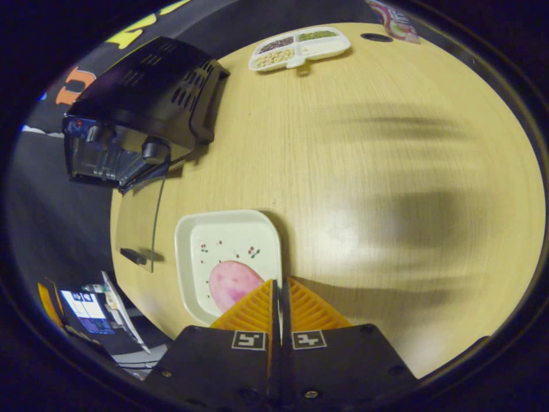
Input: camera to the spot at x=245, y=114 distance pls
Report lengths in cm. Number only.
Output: 20.0
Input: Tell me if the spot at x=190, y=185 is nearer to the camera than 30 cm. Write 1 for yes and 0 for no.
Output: 1
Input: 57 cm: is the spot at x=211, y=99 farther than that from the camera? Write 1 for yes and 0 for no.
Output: 0
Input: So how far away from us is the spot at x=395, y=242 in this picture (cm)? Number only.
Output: 10.8
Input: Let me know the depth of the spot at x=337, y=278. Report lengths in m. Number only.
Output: 0.124
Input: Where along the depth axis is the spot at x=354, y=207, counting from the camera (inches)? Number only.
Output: 5.0
